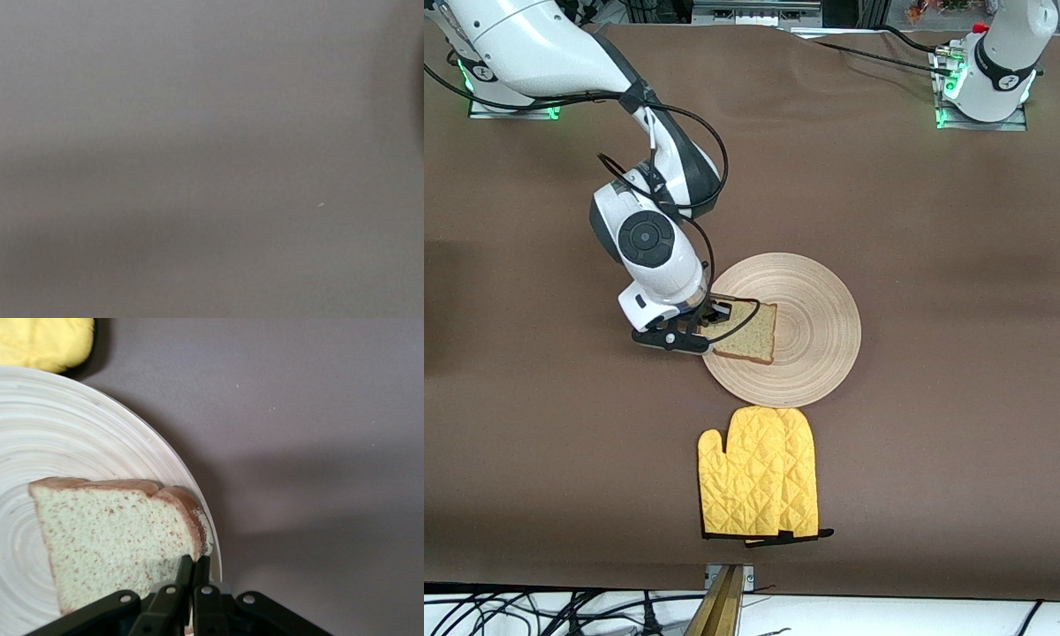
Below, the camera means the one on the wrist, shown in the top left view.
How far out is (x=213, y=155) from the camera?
575 millimetres

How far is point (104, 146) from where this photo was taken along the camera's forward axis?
21.71 inches

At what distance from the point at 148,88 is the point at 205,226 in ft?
0.459

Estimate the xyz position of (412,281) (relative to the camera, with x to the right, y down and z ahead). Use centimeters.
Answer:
(18.7, 11.7, 64.1)

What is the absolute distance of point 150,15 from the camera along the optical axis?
535mm

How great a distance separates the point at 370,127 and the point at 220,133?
13.9 centimetres

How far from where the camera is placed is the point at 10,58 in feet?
1.700

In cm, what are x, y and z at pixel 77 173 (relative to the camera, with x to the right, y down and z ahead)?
(-12.2, 1.3, 55.2)

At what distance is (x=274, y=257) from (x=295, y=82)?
16.7 cm

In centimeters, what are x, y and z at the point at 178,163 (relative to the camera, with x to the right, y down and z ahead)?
(-3.2, 0.4, 56.9)

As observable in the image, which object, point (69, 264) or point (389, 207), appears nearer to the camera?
point (69, 264)

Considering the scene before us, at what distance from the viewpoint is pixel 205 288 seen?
60.2cm

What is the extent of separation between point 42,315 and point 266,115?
0.280 meters

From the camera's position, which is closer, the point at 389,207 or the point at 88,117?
the point at 88,117

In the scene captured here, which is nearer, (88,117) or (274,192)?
(88,117)

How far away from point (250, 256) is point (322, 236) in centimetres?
7.0

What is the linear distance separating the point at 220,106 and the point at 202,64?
0.041 m

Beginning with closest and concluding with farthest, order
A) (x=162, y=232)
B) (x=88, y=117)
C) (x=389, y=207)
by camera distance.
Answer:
(x=88, y=117), (x=162, y=232), (x=389, y=207)

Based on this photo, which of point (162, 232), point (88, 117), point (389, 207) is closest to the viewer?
point (88, 117)

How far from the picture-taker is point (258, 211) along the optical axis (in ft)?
1.952

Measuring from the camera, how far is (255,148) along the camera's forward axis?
0.581m

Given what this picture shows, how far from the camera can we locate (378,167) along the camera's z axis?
0.609 m

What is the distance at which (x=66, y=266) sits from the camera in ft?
1.869
